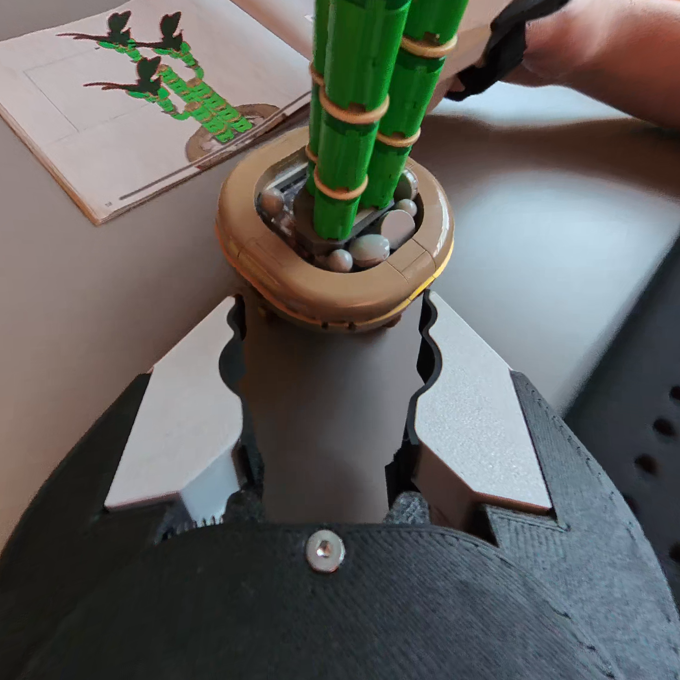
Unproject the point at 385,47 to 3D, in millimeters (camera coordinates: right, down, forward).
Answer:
(10, -62, 66)

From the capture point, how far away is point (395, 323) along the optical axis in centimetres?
17.1

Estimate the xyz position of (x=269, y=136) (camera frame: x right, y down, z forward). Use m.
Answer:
(-0.048, -0.139, 0.215)

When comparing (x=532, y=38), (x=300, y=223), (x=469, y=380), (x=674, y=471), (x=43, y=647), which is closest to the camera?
(x=43, y=647)

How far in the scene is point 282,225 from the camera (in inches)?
5.10

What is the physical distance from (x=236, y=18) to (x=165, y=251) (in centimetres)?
22.1

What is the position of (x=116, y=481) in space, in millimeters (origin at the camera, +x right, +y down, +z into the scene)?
(-44, 27, 65)

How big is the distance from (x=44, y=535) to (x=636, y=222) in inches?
12.87

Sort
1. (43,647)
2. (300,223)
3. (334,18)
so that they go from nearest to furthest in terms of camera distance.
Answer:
(43,647) < (334,18) < (300,223)

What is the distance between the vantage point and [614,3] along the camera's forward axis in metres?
0.193

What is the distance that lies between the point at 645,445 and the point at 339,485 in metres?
0.134

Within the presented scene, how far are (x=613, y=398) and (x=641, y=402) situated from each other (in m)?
0.010

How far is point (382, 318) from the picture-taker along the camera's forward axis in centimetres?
12.8

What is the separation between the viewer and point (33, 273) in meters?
0.161

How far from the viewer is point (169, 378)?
0.088 metres

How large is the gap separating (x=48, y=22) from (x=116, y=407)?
0.331m

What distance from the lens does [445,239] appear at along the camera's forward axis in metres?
0.135

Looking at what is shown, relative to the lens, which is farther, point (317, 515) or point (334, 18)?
point (317, 515)

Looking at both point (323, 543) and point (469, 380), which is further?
point (469, 380)

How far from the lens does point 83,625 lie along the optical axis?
1.76 inches

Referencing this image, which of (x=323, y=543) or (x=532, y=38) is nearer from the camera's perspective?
(x=323, y=543)

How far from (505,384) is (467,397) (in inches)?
0.48

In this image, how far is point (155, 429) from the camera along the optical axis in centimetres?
7.5
